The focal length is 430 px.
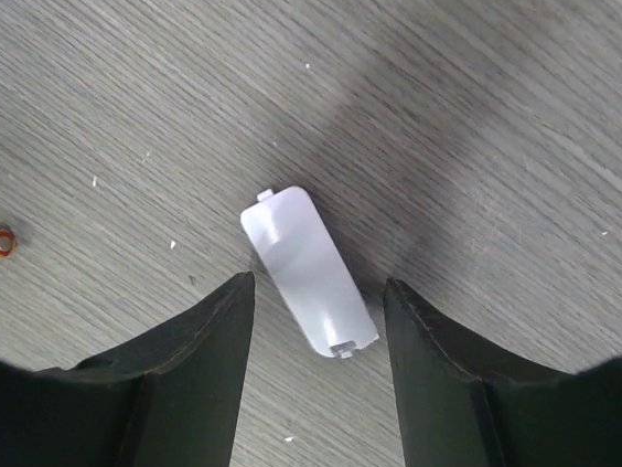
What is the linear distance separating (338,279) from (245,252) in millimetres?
34

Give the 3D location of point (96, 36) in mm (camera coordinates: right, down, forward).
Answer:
(-67, -61, 136)

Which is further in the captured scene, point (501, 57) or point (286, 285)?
point (286, 285)

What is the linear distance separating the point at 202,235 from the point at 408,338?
83 mm

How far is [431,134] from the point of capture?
130 mm

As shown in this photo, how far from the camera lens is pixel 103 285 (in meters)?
0.168

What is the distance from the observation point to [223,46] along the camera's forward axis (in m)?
0.131

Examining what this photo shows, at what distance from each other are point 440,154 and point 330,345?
75 millimetres

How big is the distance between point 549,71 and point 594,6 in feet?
0.061

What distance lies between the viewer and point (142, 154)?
0.481 ft

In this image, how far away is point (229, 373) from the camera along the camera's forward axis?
0.112 m

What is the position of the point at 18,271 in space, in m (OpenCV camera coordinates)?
(-0.115, 0.015, 0.172)

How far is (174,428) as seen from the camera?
0.237 ft

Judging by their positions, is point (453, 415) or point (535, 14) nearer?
point (453, 415)

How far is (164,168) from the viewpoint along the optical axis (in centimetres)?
14.7

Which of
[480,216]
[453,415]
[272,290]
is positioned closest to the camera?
[453,415]

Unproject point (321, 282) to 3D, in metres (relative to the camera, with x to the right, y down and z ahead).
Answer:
(0.004, 0.016, 0.146)

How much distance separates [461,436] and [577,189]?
0.318 ft

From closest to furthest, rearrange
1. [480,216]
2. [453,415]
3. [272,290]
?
[453,415] → [480,216] → [272,290]

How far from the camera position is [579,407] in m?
0.040

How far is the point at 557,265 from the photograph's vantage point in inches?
5.39

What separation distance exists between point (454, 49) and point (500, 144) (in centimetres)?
3.1

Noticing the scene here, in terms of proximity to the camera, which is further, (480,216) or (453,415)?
(480,216)
